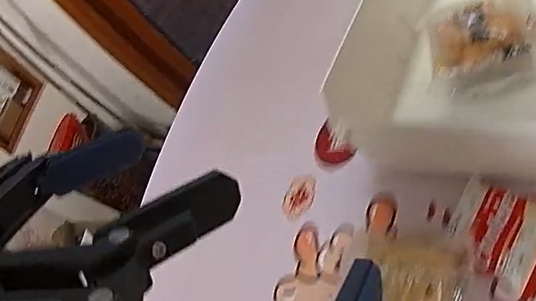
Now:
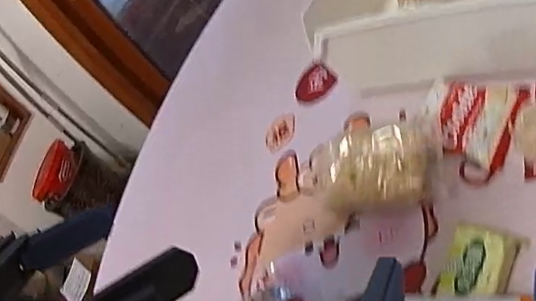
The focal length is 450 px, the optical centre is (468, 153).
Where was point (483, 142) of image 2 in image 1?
[518, 267]
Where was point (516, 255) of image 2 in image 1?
out of view
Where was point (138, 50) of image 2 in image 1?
[152, 25]
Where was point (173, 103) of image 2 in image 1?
[184, 124]
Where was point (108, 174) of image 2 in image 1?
hidden
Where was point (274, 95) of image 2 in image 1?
[291, 146]
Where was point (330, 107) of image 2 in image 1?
[353, 178]
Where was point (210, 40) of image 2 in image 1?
[224, 50]
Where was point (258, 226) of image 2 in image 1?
out of view
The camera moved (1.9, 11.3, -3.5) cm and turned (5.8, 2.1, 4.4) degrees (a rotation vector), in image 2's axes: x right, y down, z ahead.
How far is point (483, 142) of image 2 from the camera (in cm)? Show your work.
Same point in image 1: (518, 267)
Lens distortion: small
Without the rotation = (518, 267) rotated by (-5.8, -2.1, -4.4) degrees = (513, 313)
Parallax in y = 313 - 142 = 171 px
Pixels from centre = 313 - 153 = 160 px
Depth = (focal length * move down - pixels from centre * move ahead) / parallax = (450 * 11.3 - 160 * (-3.5)) / 171 = (5085 - (-560)) / 171 = 5645 / 171 = 33.0 cm
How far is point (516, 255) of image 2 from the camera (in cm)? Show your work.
Same point in image 1: out of view, so can't triangulate
Estimated depth ~ 27.9 cm
